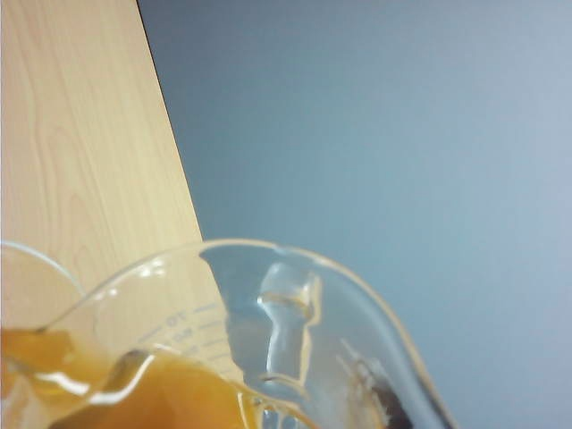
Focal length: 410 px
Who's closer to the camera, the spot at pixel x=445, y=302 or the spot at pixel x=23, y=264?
The spot at pixel x=23, y=264.
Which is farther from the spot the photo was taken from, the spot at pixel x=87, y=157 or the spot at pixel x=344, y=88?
The spot at pixel x=344, y=88.
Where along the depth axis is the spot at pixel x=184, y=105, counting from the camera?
Approximately 27.1 in.
